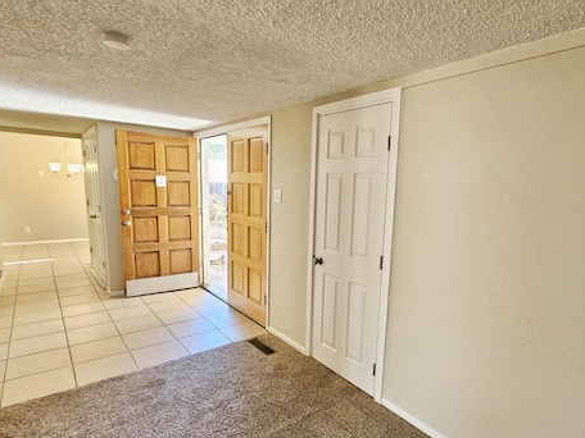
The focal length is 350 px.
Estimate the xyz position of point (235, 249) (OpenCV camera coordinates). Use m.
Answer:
(-0.62, 0.35, 4.05)

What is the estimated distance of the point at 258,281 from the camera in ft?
11.9

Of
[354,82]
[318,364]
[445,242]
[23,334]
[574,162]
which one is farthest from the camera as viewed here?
[23,334]

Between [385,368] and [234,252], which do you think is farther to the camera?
[234,252]

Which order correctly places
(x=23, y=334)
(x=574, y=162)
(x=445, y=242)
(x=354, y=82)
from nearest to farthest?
(x=574, y=162), (x=445, y=242), (x=354, y=82), (x=23, y=334)

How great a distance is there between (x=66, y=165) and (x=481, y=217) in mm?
8663

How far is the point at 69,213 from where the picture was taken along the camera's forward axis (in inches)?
324

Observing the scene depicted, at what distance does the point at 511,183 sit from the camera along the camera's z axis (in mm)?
1514

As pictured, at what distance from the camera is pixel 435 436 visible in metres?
1.88

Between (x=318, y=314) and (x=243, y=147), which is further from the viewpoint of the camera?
(x=243, y=147)

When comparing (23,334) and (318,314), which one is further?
(23,334)

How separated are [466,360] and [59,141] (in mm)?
8781

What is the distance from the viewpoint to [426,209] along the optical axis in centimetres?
190

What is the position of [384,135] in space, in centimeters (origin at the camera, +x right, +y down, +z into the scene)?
(59, -52, 214)

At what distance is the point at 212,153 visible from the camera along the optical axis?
5165mm

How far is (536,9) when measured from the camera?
3.87ft

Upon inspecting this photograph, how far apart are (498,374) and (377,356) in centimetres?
82

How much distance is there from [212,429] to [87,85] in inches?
96.0

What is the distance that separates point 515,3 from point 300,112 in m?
1.81

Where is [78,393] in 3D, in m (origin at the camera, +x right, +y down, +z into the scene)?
(-1.41, 1.18, 2.47)

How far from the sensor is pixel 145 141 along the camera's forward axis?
14.6ft

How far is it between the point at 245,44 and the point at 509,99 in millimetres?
1270

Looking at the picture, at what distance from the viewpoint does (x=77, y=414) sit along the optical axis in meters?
2.25
